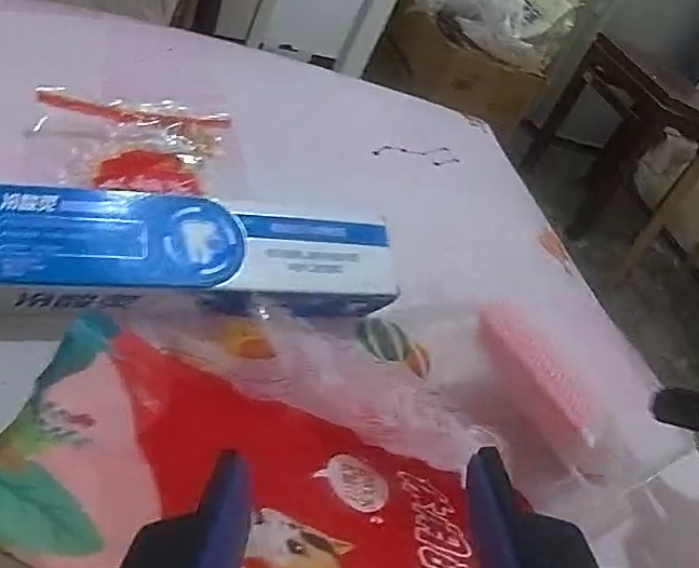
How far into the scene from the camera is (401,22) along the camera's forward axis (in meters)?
1.606

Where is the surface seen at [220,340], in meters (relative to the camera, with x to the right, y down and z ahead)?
(-0.056, 0.024, 0.283)

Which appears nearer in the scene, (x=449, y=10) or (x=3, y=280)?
(x=3, y=280)

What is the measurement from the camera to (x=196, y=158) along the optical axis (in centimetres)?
39.8

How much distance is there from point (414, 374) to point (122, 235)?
0.159 m

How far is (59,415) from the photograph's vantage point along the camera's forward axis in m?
0.188

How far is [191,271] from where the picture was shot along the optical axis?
281 millimetres

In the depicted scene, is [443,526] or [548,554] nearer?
[548,554]

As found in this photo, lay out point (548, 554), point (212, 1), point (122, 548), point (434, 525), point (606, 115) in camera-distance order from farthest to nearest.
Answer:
point (606, 115) → point (212, 1) → point (434, 525) → point (122, 548) → point (548, 554)

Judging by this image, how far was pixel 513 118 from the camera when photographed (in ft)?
5.217

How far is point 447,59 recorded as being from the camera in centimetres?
143.8

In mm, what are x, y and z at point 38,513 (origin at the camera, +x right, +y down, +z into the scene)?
(-81, 59, 151)

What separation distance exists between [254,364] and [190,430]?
6.1 centimetres

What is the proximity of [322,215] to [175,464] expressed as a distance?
16.0cm

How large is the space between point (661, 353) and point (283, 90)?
3.831ft

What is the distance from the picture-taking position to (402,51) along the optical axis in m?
1.600

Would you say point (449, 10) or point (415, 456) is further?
point (449, 10)

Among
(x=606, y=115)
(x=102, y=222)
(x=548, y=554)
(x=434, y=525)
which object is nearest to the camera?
(x=548, y=554)

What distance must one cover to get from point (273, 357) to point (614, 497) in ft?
0.643

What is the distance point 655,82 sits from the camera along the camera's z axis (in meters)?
1.321

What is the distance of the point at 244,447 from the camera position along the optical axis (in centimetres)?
22.8

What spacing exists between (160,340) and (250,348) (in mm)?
41

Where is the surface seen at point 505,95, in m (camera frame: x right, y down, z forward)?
(0.373, -0.457, 1.529)
